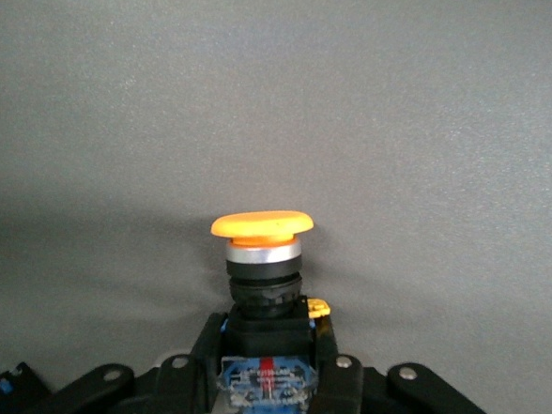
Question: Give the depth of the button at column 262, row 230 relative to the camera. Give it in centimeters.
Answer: 13.0

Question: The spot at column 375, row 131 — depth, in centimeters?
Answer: 16.0

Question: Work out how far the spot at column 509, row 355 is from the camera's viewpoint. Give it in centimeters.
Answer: 16.2

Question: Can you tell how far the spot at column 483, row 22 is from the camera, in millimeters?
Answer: 159

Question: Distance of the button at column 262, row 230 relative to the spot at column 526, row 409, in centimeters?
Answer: 15.1

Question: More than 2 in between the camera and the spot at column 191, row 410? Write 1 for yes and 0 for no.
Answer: 1

